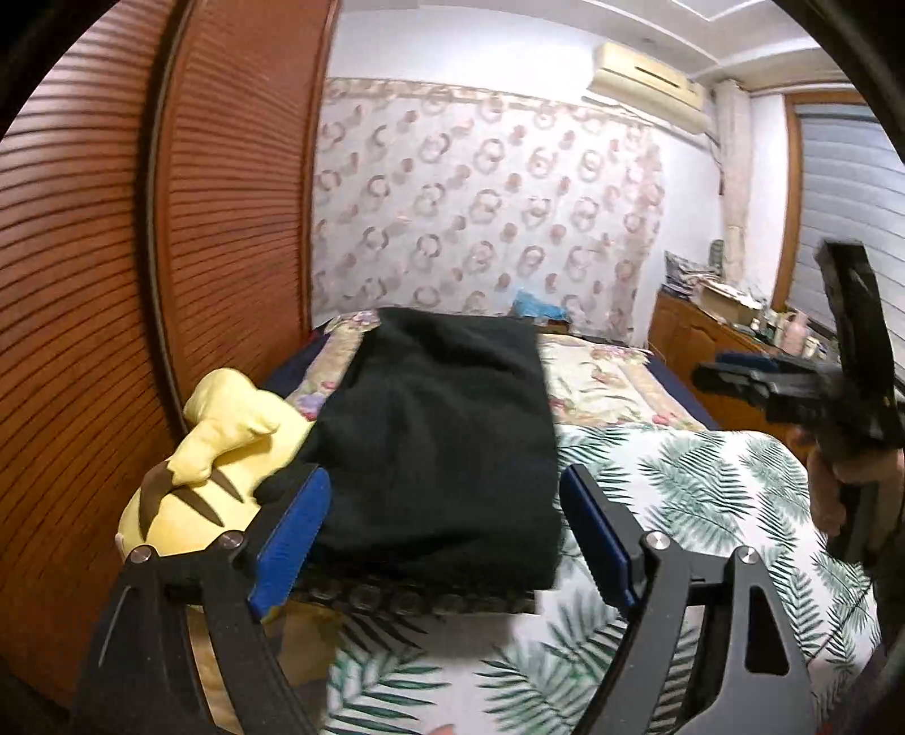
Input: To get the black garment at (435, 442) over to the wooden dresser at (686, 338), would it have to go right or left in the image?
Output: right
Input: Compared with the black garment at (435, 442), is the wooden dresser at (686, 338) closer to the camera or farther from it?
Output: farther
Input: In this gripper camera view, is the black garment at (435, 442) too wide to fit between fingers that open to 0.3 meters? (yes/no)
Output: no
